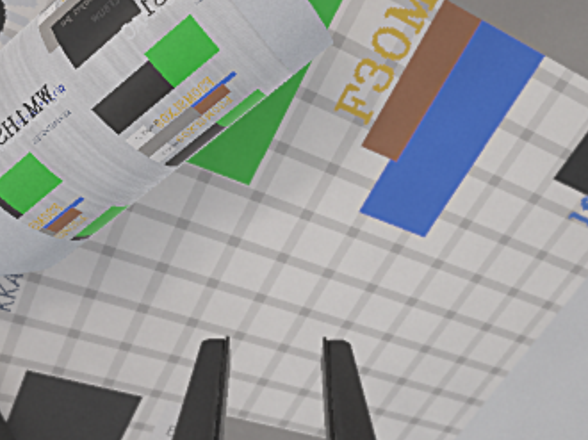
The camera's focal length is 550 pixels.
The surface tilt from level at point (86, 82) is 20 degrees.
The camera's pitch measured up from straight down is 31 degrees.
